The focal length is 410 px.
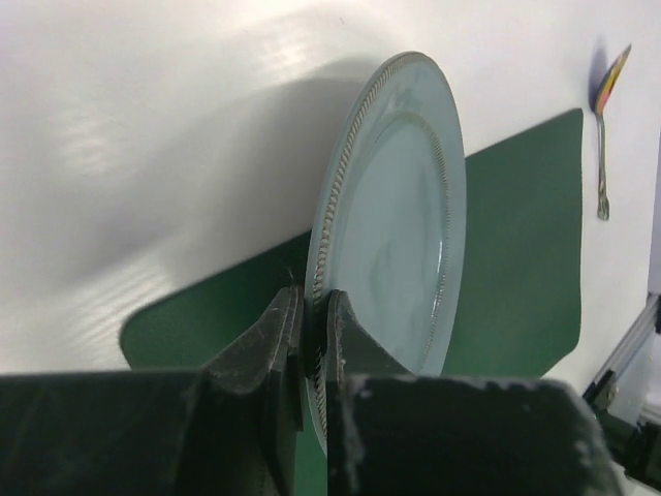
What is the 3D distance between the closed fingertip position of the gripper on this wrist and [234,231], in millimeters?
74

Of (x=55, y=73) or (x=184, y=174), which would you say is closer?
(x=55, y=73)

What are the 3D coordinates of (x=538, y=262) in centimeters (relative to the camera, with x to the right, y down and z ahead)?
(20.5, 1.1, 40.5)

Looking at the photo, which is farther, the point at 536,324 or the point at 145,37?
the point at 536,324

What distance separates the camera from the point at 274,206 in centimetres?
21.1

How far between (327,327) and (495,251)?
28.3 cm

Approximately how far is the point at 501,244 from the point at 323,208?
0.269m

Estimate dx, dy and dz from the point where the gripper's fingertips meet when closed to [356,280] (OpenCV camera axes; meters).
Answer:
(0.014, -0.003, 0.032)

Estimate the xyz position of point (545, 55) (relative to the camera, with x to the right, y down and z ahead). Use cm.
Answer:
(17.8, -16.6, 33.7)

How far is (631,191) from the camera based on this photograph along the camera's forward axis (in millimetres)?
526

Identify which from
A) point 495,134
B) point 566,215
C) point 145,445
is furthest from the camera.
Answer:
point 566,215

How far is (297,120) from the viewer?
0.210 meters

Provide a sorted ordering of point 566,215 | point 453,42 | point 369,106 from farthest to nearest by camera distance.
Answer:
point 566,215
point 453,42
point 369,106

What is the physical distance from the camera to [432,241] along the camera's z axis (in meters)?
0.247

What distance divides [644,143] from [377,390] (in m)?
0.644

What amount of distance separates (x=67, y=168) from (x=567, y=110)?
1.323 feet

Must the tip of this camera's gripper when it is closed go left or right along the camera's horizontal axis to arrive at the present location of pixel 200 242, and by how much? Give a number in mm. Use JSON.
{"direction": "left", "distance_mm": 59}

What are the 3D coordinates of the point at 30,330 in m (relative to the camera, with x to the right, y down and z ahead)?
(-0.121, 0.031, 0.159)

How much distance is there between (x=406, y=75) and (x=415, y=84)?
0.48 inches

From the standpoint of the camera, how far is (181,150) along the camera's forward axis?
0.587ft

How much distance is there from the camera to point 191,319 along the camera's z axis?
198 millimetres

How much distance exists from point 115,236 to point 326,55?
5.42 inches

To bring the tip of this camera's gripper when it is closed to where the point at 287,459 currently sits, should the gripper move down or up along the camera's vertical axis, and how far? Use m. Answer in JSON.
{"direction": "down", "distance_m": 0.017}

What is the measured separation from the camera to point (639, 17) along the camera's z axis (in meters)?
0.433

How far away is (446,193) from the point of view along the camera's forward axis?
246 millimetres

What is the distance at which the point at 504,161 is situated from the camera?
327 mm

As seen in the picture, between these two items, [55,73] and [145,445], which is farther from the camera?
[55,73]
